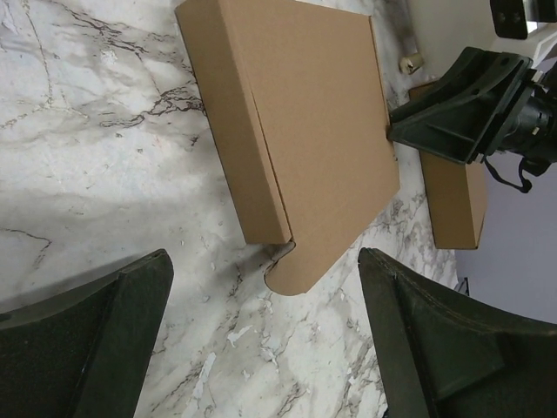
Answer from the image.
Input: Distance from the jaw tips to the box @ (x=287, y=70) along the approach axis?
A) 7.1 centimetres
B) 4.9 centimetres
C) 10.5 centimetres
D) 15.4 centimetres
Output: C
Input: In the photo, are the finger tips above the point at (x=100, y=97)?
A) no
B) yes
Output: A
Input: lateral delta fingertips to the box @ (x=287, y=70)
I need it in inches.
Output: 0.5 inches right
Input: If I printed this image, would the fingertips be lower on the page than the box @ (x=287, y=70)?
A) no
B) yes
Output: B
